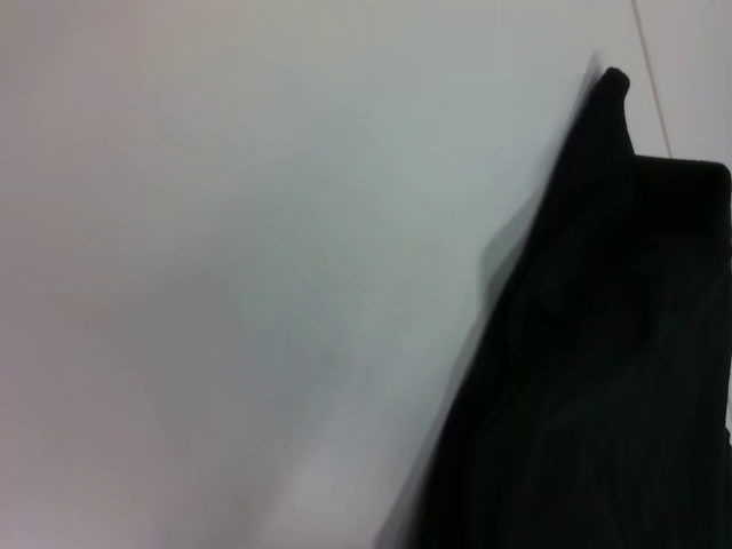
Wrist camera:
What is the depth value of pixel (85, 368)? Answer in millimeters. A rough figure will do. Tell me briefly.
From the lens, pixel (85, 368) is about 119 mm away.

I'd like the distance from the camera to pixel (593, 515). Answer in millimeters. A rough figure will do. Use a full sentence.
From the viewpoint of this photo, pixel (593, 515) is 241 mm away.

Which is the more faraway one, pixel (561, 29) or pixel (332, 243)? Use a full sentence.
Of the two, pixel (561, 29) and pixel (332, 243), the farther is pixel (561, 29).

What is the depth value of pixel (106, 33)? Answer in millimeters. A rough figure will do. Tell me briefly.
The camera depth at pixel (106, 33) is 122 mm.

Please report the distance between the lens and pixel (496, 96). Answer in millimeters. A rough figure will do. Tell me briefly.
The camera is separated from pixel (496, 96) by 225 mm.

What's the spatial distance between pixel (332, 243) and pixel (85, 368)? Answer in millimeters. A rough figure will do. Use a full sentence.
The segment joining pixel (332, 243) and pixel (85, 368) has a length of 66 mm.

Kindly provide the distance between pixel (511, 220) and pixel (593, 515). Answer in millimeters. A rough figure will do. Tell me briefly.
The straight-line distance between pixel (511, 220) and pixel (593, 515) is 105 mm.

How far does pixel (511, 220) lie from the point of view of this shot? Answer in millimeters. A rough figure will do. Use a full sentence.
In this image, the depth of pixel (511, 220) is roughly 233 mm.

